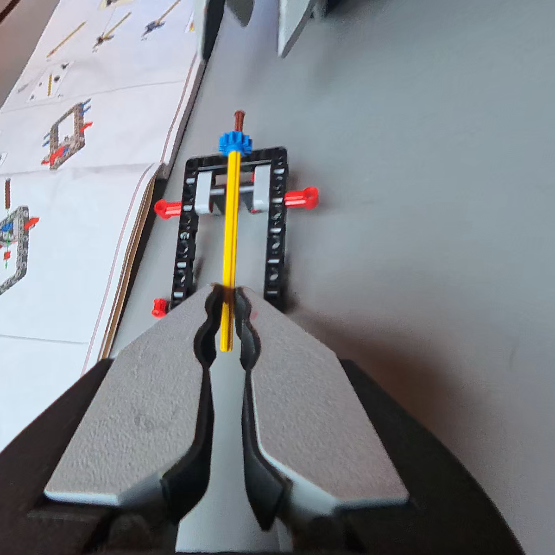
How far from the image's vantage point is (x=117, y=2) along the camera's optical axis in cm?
39.0

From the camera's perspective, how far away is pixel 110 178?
0.24 metres

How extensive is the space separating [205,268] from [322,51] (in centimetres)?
18.4

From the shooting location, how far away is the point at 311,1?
0.20 metres

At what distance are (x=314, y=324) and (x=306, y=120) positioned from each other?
5.56 inches

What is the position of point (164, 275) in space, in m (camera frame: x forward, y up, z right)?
(0.206, 0.000, -0.066)

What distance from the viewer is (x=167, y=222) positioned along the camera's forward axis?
229mm

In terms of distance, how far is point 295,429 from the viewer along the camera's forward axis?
0.07m

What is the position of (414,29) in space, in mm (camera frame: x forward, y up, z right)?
(280, 157, 84)

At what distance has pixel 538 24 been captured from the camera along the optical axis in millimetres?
260

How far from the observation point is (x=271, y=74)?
0.936 ft

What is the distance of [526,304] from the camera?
16.9cm

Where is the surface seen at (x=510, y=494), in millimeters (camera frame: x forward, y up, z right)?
(132, -76, 79)

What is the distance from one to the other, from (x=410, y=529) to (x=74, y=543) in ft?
0.17

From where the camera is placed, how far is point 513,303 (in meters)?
0.17
